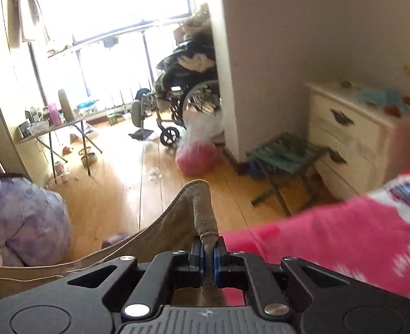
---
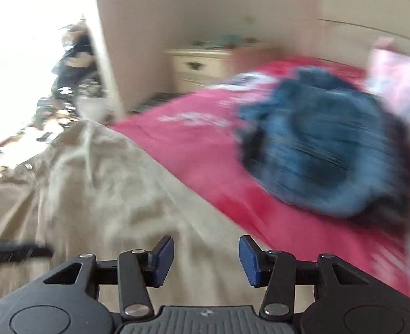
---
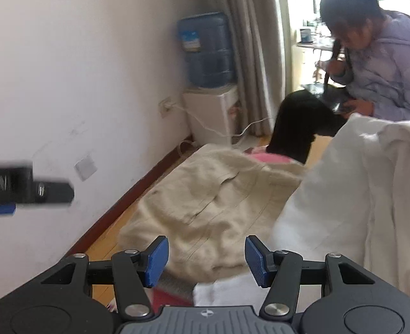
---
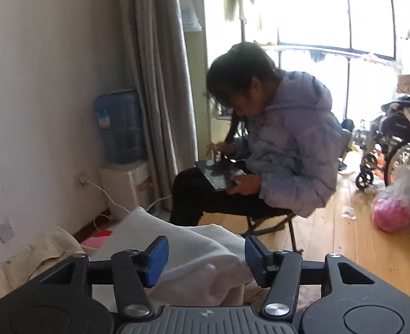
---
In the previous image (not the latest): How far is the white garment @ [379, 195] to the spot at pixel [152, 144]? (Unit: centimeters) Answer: 111cm.
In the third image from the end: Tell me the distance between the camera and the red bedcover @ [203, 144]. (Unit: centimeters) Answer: 48cm.
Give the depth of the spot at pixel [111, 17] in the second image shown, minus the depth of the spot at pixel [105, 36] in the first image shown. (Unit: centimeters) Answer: -108cm.
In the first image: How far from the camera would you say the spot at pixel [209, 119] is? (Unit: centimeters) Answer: 143cm.
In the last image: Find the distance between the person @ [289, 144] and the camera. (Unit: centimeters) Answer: 75cm.
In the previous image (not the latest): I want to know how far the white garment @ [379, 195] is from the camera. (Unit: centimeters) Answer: 16cm.
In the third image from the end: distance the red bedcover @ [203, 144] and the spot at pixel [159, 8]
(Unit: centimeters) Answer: 132cm.
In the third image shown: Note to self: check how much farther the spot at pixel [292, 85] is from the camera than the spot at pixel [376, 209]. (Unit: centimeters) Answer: 130cm.
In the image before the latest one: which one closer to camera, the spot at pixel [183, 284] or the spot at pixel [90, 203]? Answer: The spot at pixel [183, 284].
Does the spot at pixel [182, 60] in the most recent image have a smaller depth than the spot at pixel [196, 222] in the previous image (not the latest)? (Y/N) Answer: N.
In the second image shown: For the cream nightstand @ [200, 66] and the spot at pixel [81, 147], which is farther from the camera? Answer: The cream nightstand @ [200, 66].
